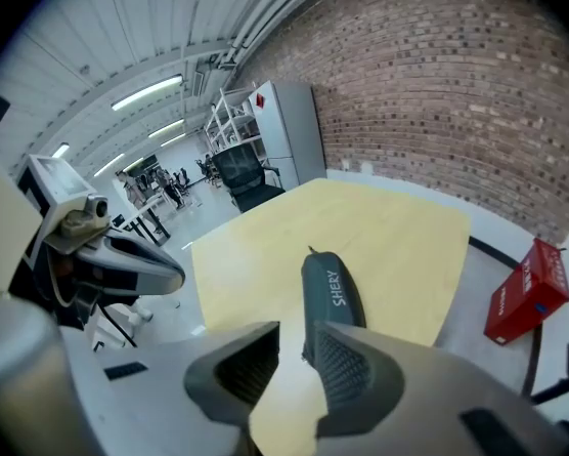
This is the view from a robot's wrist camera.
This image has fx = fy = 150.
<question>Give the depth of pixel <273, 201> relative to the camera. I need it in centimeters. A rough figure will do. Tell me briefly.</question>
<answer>The camera is separated from pixel <273, 201> by 58 centimeters.</answer>
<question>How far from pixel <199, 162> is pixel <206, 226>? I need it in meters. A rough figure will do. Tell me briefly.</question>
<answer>The distance of pixel <206, 226> from pixel <199, 162> is about 3.63 meters.</answer>
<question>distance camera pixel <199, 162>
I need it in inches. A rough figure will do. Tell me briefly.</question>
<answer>Pixel <199, 162> is at a depth of 192 inches.</answer>
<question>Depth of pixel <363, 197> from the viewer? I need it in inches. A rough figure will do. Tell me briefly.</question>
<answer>The distance between the lens and pixel <363, 197> is 17 inches.</answer>
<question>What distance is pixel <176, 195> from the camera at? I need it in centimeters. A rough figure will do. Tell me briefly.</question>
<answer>From where the picture was taken, pixel <176, 195> is about 416 centimeters away.</answer>
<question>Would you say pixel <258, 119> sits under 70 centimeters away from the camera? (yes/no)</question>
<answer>no</answer>
